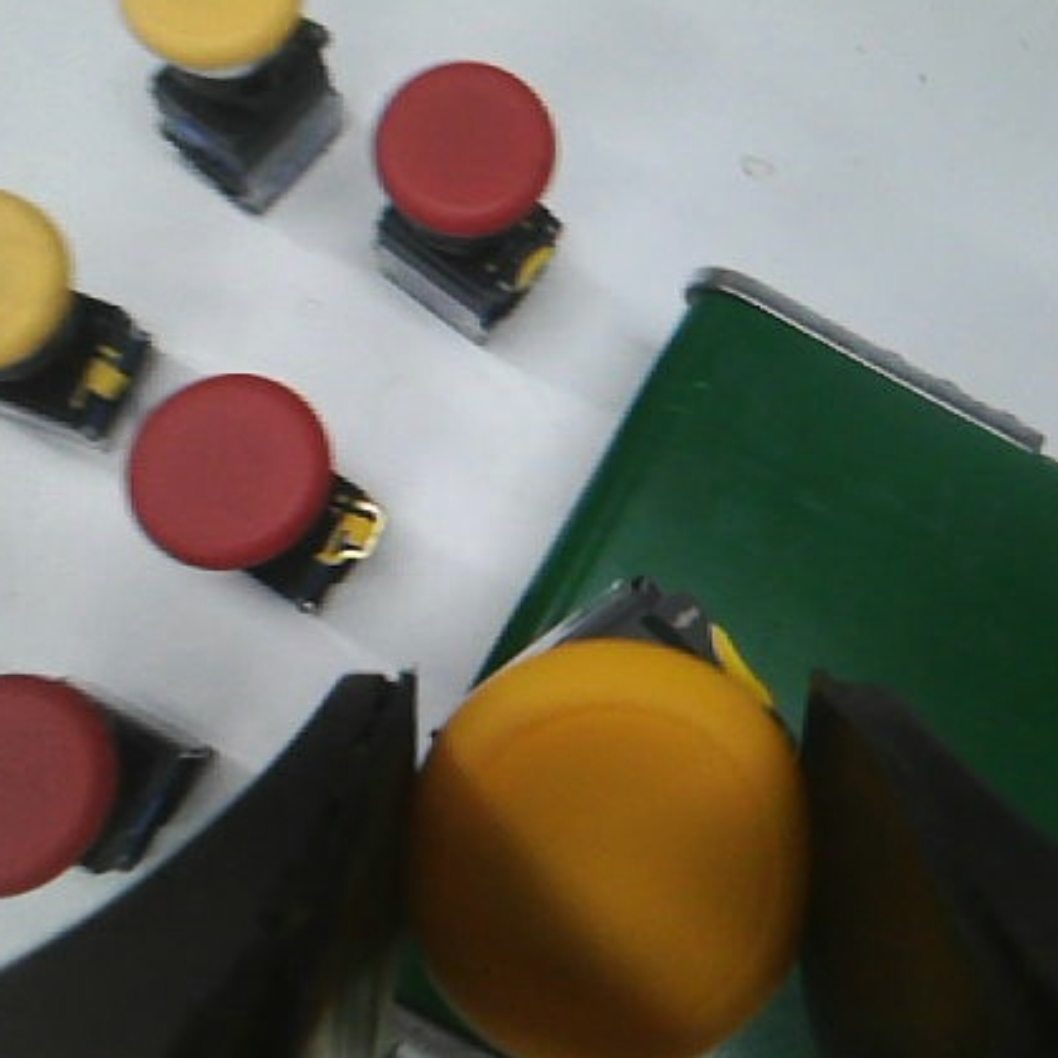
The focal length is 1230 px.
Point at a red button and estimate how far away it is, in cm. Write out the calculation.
Location: (463, 137)
Edges: (386, 109), (544, 188)
Size in the image = √((544 - 386)² + (188 - 109)²) = 177 px
Real size ≈ 3.6 cm
Distance = focal length × real size / size in the image = 1230 × 3.6 / 177 = 25.0 cm
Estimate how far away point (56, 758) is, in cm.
22.0
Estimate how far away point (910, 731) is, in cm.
11.0
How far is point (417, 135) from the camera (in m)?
0.251
